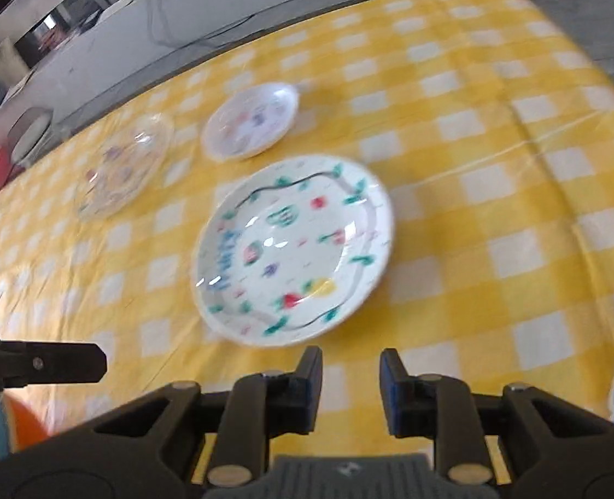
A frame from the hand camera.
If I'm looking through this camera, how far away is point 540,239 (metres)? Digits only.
0.225
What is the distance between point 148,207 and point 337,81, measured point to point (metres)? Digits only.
0.222
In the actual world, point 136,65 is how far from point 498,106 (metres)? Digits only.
1.810
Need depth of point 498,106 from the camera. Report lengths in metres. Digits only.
0.290
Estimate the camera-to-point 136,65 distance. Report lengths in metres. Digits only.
1.646
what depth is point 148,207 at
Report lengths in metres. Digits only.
0.390
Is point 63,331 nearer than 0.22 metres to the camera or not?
no
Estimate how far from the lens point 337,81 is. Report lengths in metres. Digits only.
0.376
